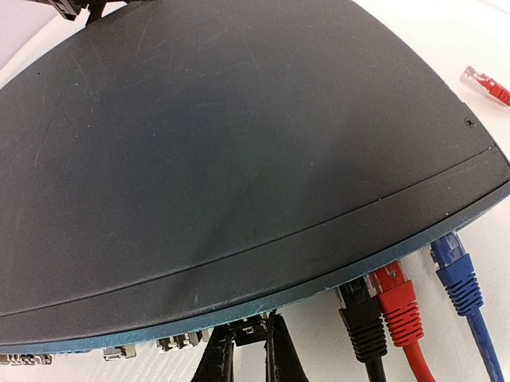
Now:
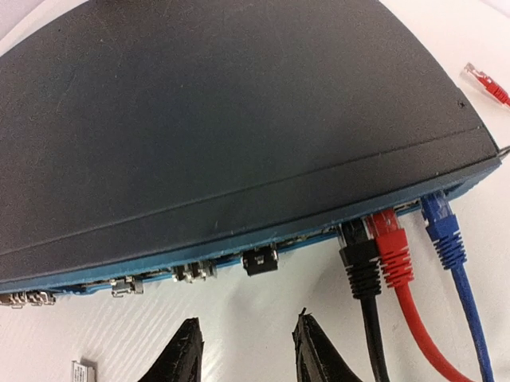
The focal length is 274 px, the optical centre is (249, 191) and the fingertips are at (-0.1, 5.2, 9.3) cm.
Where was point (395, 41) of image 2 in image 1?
[388, 56]
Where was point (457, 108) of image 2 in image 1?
[464, 128]
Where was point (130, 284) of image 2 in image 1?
[120, 349]
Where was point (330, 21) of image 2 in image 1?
[313, 41]
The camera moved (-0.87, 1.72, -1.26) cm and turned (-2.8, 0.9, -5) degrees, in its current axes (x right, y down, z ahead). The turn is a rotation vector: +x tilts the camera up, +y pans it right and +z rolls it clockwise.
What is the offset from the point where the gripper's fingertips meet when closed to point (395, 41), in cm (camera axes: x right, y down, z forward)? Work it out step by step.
Match in image 1: (388, 56)
Lens distortion: too large to triangulate
Estimated depth ≈ 11.8 cm
Right of the camera ≈ 7.9 cm
Down from the camera ≈ -8.1 cm
From the fingertips = (right, down, depth) - fingertips = (7.9, -8.1, 11.8) - (-0.1, 5.2, 9.3) = (8.0, -13.3, 2.5) cm
Is that point where the fingertips would close? no
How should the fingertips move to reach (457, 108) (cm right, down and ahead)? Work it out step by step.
Match in image 1: (464, 128)
Lens distortion: too large to triangulate
Estimated depth ≈ 9.8 cm
Right of the camera ≈ 9.6 cm
Down from the camera ≈ -3.9 cm
From the fingertips = (right, down, depth) - fingertips = (9.6, -3.9, 9.8) - (-0.1, 5.2, 9.3) = (9.7, -9.1, 0.5) cm
Is that point where the fingertips would close? no
